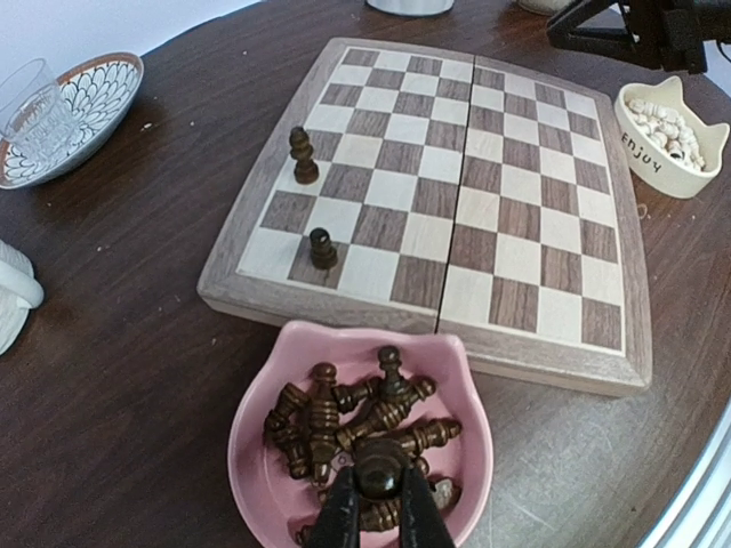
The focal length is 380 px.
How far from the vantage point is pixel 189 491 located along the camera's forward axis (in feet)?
0.611

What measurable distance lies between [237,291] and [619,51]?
0.291 metres

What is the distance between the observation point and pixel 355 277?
217 mm

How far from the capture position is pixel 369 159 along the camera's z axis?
0.256 m

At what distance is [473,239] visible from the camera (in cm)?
22.9

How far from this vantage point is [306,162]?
0.761ft

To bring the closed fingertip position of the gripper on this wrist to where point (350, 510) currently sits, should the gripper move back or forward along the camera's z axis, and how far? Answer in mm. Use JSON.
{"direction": "back", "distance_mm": 22}

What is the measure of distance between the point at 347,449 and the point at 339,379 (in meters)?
0.039

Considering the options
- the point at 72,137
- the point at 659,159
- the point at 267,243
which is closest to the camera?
the point at 267,243

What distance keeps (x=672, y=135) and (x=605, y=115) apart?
7.9 cm

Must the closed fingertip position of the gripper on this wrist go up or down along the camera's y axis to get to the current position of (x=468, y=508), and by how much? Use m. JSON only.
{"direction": "down", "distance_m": 0.053}

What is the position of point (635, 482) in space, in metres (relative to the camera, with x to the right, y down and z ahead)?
(0.166, 0.127, 0.186)

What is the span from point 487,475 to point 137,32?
0.600 metres

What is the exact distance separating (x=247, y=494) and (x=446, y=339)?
12.0cm

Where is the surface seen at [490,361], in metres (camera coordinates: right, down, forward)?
(0.061, 0.041, 0.199)

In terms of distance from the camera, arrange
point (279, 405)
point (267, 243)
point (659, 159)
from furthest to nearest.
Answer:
point (659, 159), point (267, 243), point (279, 405)

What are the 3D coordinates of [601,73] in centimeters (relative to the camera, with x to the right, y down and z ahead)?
(27.2, -25.6, 36.4)

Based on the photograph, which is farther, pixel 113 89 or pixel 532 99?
pixel 113 89

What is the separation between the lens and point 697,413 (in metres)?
0.202

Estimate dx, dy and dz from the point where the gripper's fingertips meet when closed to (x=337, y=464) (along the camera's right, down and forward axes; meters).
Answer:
(-0.021, 0.040, 0.091)

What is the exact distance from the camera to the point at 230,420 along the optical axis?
0.674 feet

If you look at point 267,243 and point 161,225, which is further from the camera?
point 161,225

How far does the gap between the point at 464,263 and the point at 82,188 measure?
344 mm

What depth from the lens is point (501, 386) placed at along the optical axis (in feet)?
0.707

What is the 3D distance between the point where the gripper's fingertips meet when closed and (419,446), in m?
0.093

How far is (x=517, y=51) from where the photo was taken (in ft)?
1.211
